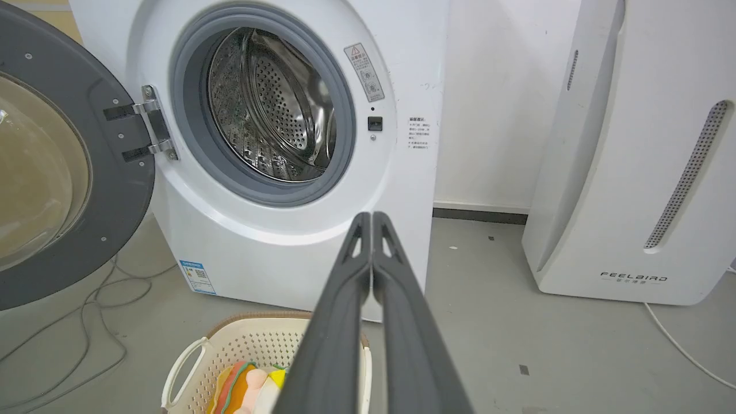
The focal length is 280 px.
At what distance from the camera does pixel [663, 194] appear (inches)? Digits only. 20.3
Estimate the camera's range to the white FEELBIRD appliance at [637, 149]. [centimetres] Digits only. 49.0
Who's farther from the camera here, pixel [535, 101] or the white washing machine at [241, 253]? pixel [535, 101]
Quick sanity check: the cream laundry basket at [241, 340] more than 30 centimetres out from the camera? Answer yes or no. Yes.
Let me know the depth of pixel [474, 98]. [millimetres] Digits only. 838
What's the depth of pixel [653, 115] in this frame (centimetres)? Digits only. 45.9
